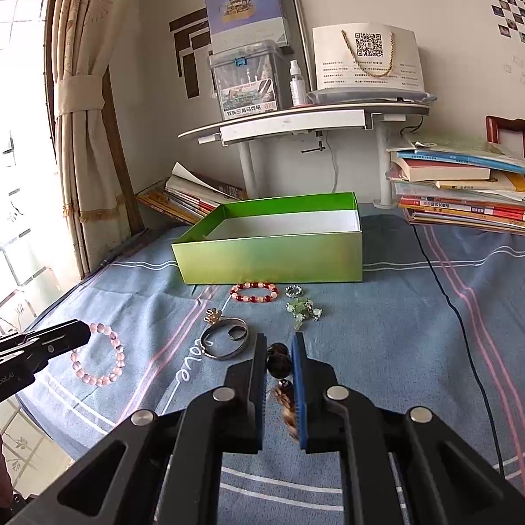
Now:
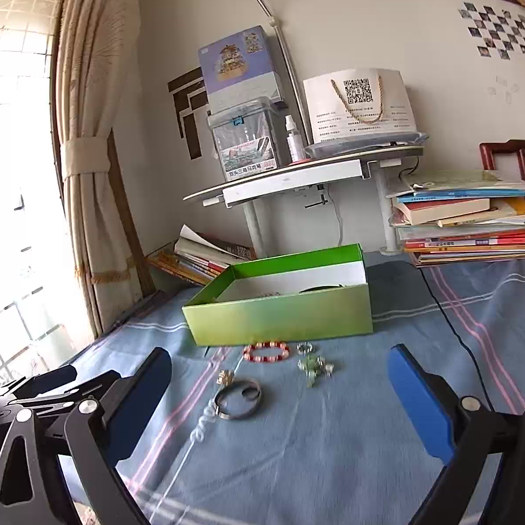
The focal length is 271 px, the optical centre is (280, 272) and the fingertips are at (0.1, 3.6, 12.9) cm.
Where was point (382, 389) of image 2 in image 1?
[370, 338]
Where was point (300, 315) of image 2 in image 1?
[290, 258]
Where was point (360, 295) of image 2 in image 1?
[353, 243]
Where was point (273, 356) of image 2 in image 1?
[261, 297]
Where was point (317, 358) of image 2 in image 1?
[306, 301]
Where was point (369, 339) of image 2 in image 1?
[358, 287]
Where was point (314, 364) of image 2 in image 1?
[302, 307]
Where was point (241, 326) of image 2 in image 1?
[230, 265]
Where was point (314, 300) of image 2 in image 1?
[305, 244]
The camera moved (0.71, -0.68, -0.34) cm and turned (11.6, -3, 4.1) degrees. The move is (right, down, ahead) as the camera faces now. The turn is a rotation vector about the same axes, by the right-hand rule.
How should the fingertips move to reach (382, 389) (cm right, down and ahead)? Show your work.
In image 1: (370, 338)
Lens distortion: too large to triangulate
Depth: about 24.3 cm
Right of the camera: about 10.3 cm
Down from the camera: about 11.8 cm
Offset = (right, down, depth) - fingertips = (10.3, 11.8, 24.3) - (0.1, 3.6, 12.9) = (10.2, 8.2, 11.4) cm
Between the fingers? no
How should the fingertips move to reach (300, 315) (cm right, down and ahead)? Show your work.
In image 1: (290, 258)
Lens distortion: small
Corrected for the turn = (290, 258) rotated by (-11.6, 3, -4.1) degrees = (305, 312)
Disparity in x = 305 - 300 = 5 px, too small to triangulate
Depth: about 35.3 cm
Right of the camera = (x - centre x) * depth / focal length = (300 - 280) * 35.3 / 271 = 2.6 cm
Down from the camera = (y - centre y) * depth / focal length = (315 - 272) * 35.3 / 271 = 5.6 cm
Offset = (right, down, depth) - fingertips = (2.6, 5.6, 35.3) - (0.1, 3.6, 12.9) = (2.5, 2.0, 22.4) cm
Between the fingers? no
